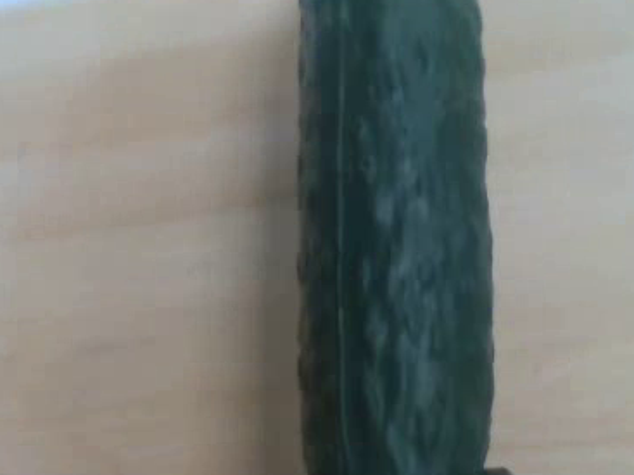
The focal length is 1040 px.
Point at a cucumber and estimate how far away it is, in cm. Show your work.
Pixel: (396, 353)
Edges: (301, 322), (491, 321)
Size in the image = sqrt((491 - 301)**2 + (322 - 321)**2) = 190 px
Real size ~ 3.2 cm
Depth = focal length * real size / size in the image = 1040 * 3.2 / 190 = 17.5 cm
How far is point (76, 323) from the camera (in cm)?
26.8
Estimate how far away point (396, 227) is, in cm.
17.3
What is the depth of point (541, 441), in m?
0.24
